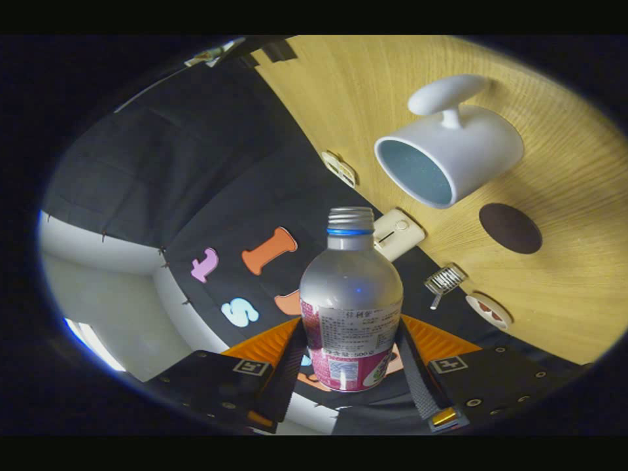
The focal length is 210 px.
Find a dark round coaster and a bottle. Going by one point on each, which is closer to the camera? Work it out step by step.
Dark round coaster: pixel (509, 228), depth: about 19.1 cm
Bottle: pixel (351, 294), depth: about 10.3 cm
Compare the depths: 10.3 < 19.1
Closer to the camera: bottle
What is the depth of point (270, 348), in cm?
9.6
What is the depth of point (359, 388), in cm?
11.6
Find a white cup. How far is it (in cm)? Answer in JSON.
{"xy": [449, 157], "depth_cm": 8.3}
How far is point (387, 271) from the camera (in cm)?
11.4
